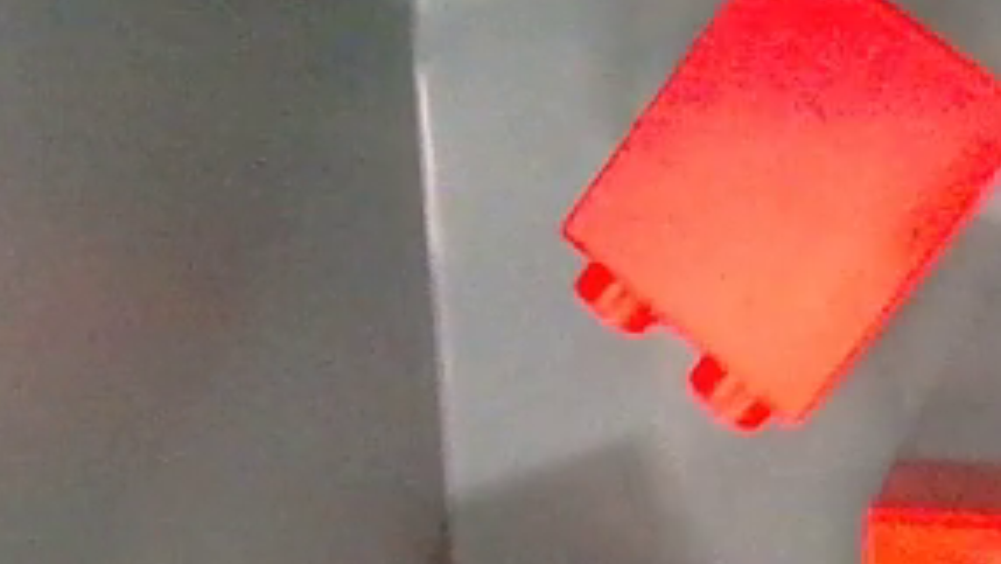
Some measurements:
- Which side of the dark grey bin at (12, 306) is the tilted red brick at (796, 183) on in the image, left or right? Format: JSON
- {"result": "right"}
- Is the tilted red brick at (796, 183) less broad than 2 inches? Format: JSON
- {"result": true}
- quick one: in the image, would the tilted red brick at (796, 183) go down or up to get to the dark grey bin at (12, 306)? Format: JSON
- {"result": "down"}
